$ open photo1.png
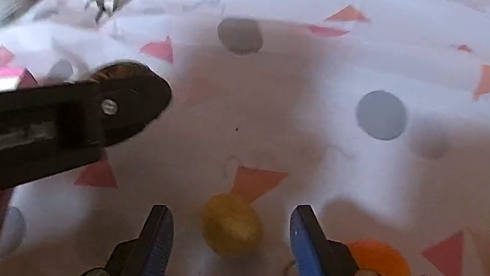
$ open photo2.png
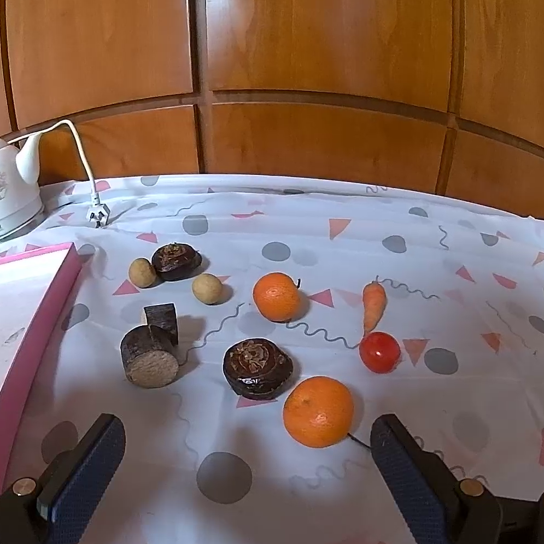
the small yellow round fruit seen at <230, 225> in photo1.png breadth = 2.4 cm.
